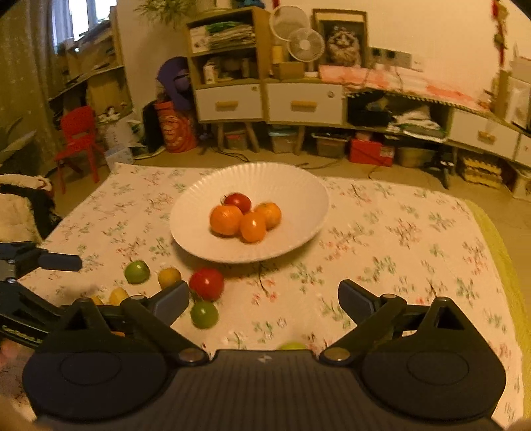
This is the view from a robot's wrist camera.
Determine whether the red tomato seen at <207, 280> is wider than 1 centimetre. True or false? true
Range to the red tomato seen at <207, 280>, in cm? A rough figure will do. It's roughly 24 centimetres from the lens.
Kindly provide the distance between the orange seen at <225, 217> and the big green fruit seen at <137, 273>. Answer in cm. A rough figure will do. Estimated: 13 centimetres.
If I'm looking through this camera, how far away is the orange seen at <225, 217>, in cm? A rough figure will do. Depth: 30 centimetres.
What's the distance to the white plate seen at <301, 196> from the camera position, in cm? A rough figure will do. Approximately 34 centimetres.
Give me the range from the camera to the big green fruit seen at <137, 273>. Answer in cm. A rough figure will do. The big green fruit seen at <137, 273> sits about 27 centimetres away.
